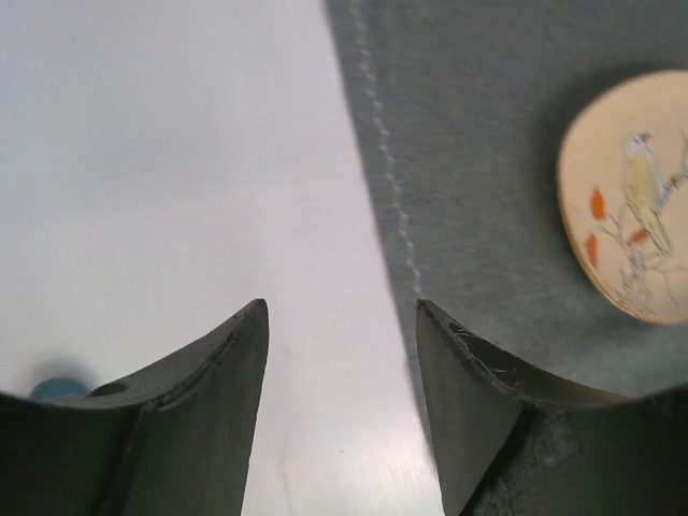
From where the picture was taken, the cloth near (484, 140) is about 34 centimetres away.
From where the picture was taken, the spot at (388, 157) is about 33 centimetres away.
From where the picture was taken, the plate near (634, 204) is about 35 centimetres away.
From where the picture was taken, the table near (161, 161) is about 31 centimetres away.
From where the picture was taken, the spot at (118, 304) is about 31 centimetres away.
